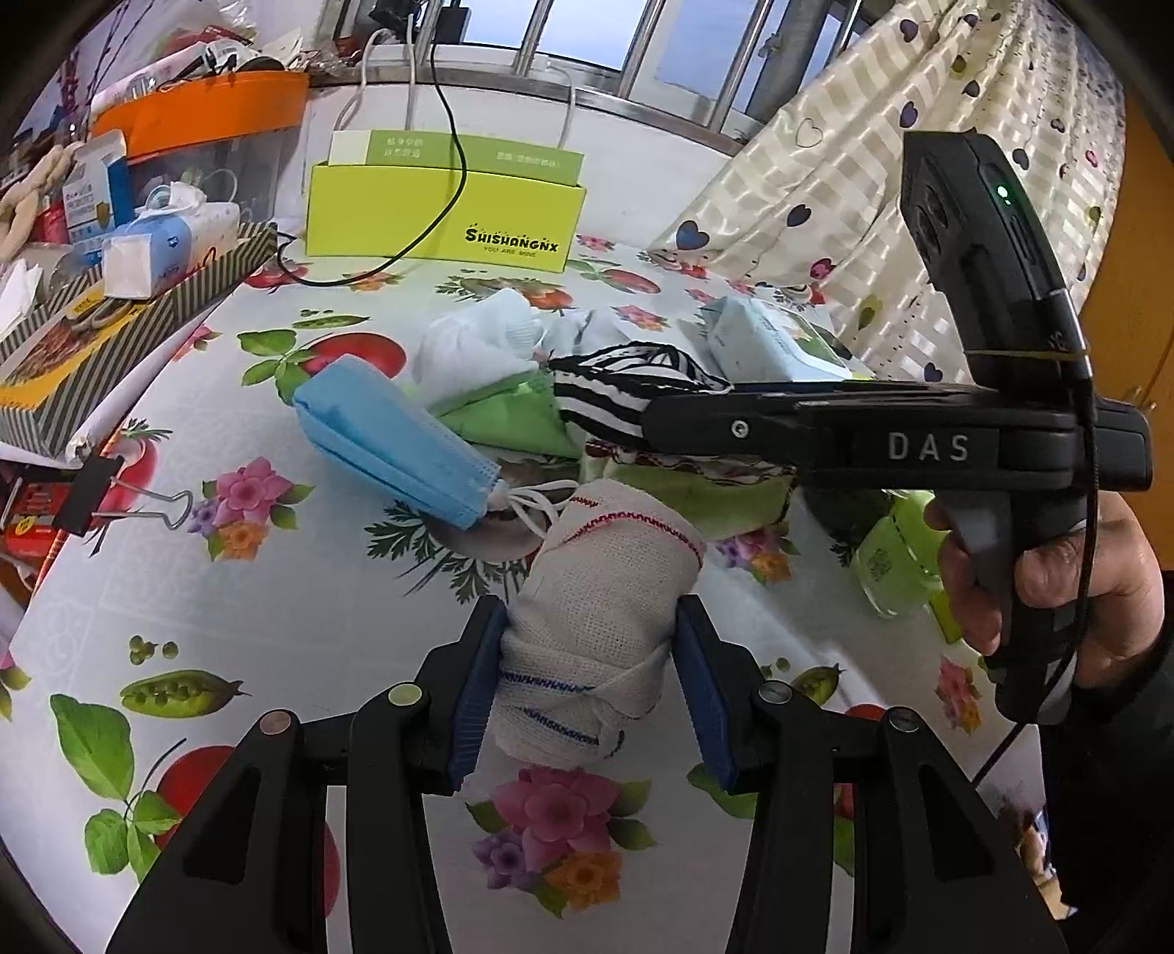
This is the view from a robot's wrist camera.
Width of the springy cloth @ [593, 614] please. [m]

0.041 meters.

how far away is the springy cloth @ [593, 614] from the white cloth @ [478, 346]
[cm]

14.7 centimeters.

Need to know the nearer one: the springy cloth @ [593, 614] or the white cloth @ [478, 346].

The springy cloth.

